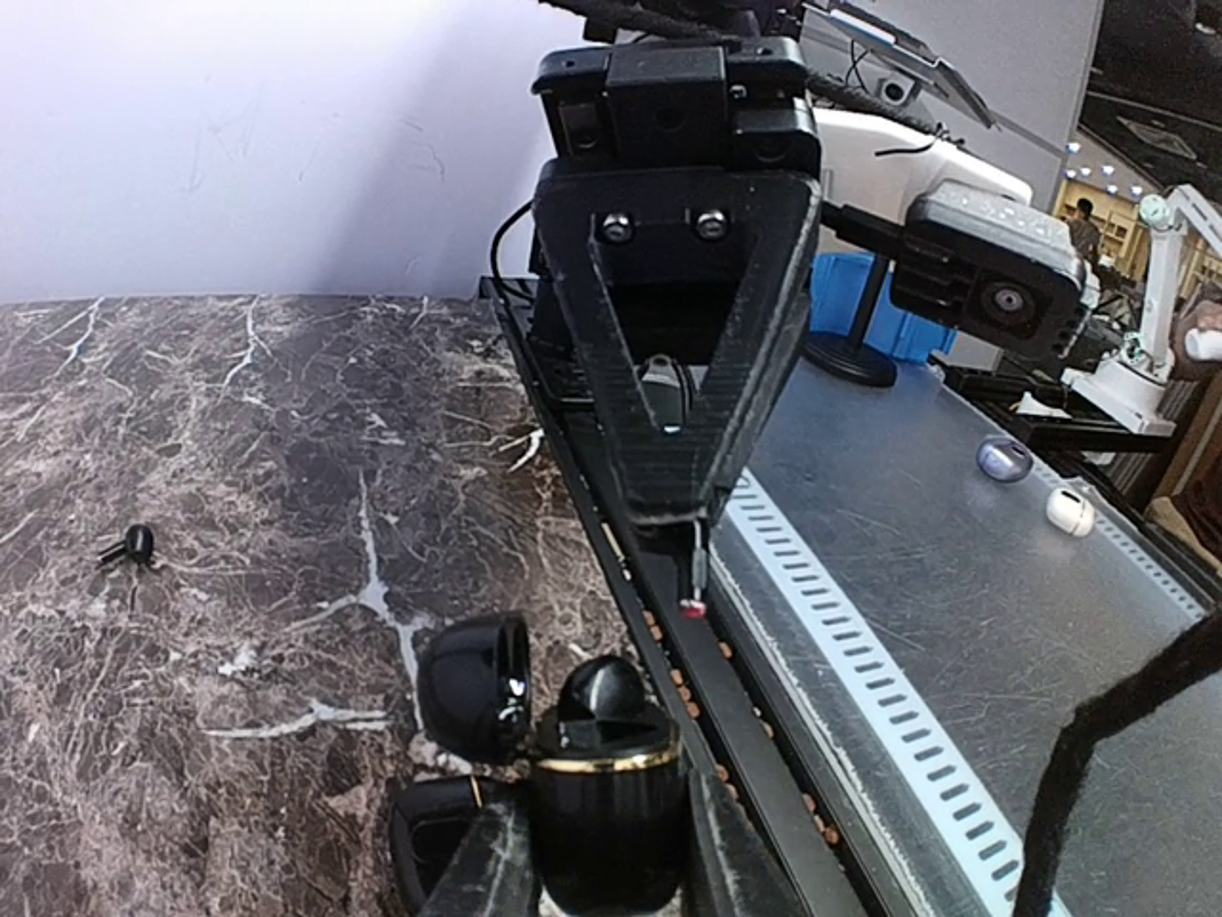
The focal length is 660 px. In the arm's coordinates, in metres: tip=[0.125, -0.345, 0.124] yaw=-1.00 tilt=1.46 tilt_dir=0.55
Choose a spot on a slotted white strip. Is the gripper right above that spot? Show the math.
Slotted white strip: pixel (982, 841)
Spot straight below the gripper: (611, 808)
Gap right in the image ≈ 0.178 m
Gap up in the image ≈ 0.047 m (measured in the arm's xy plane; from this camera angle, the point appears below the landing spot)
Image right, in the arm's axes = (cos(yaw), sin(yaw)) = (cos(-1.00), sin(-1.00)) = (0.540, -0.841)
Image up, in the arm's axes = (-sin(yaw), cos(yaw)) = (0.841, 0.540)
Move = gap right · image right + gap up · image up = 0.178 · (0.540, -0.841) + 0.047 · (0.841, 0.540) = (0.136, -0.124) m
New position = tip + move = (0.125, -0.345) + (0.136, -0.124) = (0.261, -0.469) m
Distance to move = √(0.136² + (-0.124)²) = 0.184 m
Lined up (within 0.02 m)? 0.184 ≥ 0.02, so no
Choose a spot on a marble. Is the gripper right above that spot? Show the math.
Marble: pixel (340, 478)
Spot straight below the gripper: (611, 808)
Gap right in the image ≈ -0.129 m
Gap up in the image ≈ 0.242 m
Image right, in the arm's axes = (cos(yaw), sin(yaw)) = (cos(-1.00), sin(-1.00)) = (0.540, -0.841)
Image up, in the arm's axes = (-sin(yaw), cos(yaw)) = (0.841, 0.540)
Move = gap right · image right + gap up · image up = -0.129 · (0.540, -0.841) + 0.242 · (0.841, 0.540) = (0.134, 0.239) m
New position = tip + move = (0.125, -0.345) + (0.134, 0.239) = (0.259, -0.106) m
Distance to move = √(0.134² + 0.239²) = 0.274 m
Lined up (within 0.02 m)? 0.274 ≥ 0.02, so no
